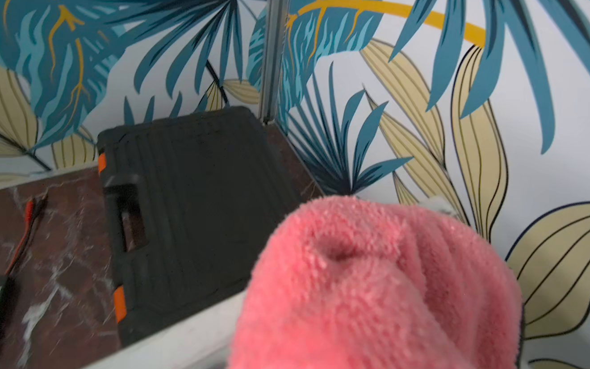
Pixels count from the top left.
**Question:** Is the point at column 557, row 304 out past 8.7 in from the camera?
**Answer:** Yes.

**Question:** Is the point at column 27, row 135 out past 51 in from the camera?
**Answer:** No.

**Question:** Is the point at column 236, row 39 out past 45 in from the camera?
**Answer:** No.

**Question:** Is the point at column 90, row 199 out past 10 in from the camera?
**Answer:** Yes.

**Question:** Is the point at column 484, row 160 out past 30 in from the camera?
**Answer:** No.

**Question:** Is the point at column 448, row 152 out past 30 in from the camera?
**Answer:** No.

